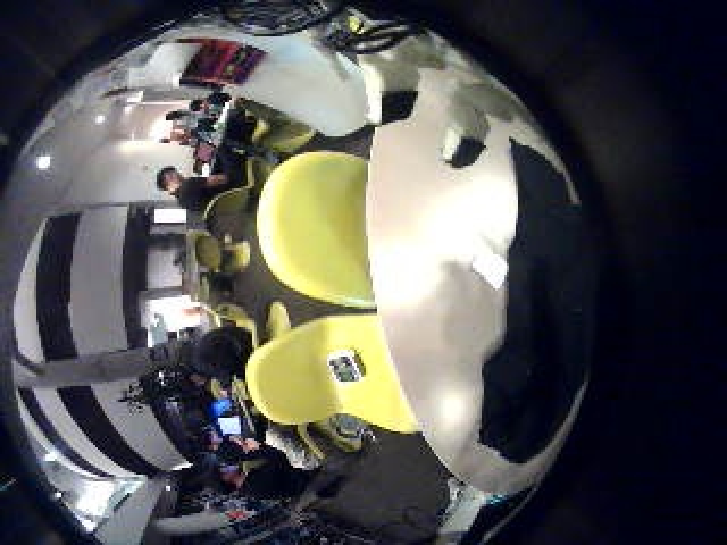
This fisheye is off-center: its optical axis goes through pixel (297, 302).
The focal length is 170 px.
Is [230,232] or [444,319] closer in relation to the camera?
[444,319]

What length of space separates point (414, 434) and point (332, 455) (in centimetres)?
75.6

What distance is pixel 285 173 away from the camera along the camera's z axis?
0.352 metres

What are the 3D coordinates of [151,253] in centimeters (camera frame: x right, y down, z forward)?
(-406.5, -139.0, 375.6)

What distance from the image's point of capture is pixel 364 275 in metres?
0.447

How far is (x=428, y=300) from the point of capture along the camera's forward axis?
20.5 centimetres

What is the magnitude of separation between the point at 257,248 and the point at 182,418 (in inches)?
183.59

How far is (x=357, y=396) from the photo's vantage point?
678 mm

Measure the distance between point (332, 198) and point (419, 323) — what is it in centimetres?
36.0

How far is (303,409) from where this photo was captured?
2.244ft

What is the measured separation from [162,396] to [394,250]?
4407 millimetres

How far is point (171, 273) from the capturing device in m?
4.296

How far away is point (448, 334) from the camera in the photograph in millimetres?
183

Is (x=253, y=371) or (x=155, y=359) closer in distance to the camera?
(x=253, y=371)

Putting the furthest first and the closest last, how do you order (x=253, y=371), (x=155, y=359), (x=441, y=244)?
(x=155, y=359) > (x=253, y=371) > (x=441, y=244)

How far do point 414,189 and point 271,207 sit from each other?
0.992 ft

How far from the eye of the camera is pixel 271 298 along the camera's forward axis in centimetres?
209.6

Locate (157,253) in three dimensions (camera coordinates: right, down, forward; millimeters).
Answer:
(-3956, -1420, 3931)

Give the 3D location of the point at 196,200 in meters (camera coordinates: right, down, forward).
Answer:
(-0.834, -0.857, 1.169)

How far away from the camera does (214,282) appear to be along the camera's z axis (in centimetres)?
307.6

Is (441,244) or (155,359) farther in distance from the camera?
(155,359)

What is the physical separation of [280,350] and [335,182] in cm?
60.7

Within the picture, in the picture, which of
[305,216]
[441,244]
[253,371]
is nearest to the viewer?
[441,244]
